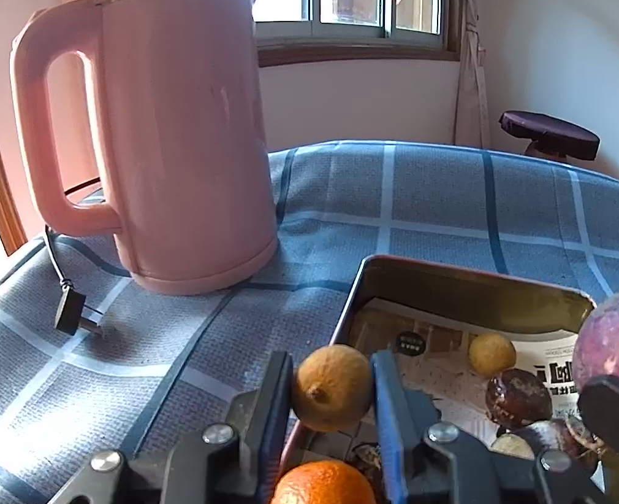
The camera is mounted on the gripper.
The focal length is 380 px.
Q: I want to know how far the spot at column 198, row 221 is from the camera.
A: 25.3 centimetres
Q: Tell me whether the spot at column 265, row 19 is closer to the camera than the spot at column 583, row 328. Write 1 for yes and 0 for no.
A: 0
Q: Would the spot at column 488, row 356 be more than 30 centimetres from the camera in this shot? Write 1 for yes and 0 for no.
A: 0
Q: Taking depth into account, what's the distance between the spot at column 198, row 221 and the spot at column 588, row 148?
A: 205.1 centimetres
